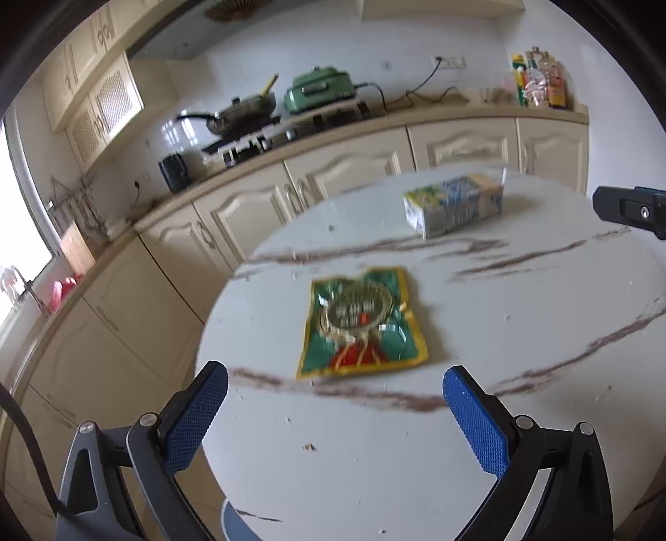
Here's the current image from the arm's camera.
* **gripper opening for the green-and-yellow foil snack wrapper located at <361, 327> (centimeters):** 9.7
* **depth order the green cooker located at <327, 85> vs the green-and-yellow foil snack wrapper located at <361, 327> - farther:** green cooker
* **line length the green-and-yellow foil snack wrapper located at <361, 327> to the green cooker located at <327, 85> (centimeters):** 85.7
